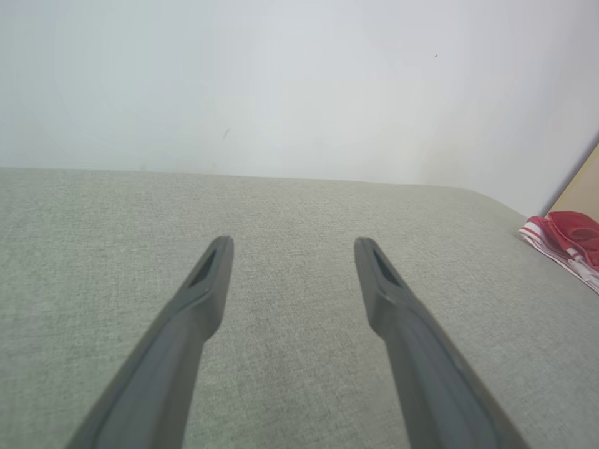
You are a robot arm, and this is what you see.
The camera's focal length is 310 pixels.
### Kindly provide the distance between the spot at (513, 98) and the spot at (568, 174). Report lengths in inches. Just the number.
23.3

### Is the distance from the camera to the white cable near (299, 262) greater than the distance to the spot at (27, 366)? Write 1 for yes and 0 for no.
No white cable visible

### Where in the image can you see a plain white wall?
(258, 81)

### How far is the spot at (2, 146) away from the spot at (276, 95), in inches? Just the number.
15.6

